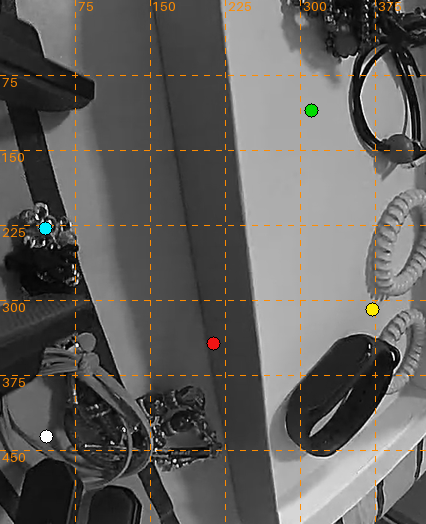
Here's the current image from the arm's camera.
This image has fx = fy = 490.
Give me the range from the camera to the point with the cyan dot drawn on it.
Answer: Along the camera's viewing axis, the point with the cyan dot drawn on it is 4.8 in out.
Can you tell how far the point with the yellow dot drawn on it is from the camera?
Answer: The image puts the point with the yellow dot drawn on it at a depth of 9.2 in.
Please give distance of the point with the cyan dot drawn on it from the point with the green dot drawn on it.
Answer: The point with the green dot drawn on it lies at a distance from the point with the cyan dot drawn on it of about 4.1 in.
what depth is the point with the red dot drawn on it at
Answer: The camera is separated from the point with the red dot drawn on it by 6.7 in.
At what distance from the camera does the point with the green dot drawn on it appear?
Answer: Looking through the camera, the point with the green dot drawn on it is about 6.7 in away.
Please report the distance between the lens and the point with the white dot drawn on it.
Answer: The distance from the camera to the point with the white dot drawn on it is 5.8 in.
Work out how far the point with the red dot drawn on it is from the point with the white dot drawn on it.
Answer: The distance of the point with the red dot drawn on it from the point with the white dot drawn on it is about 2.6 in.
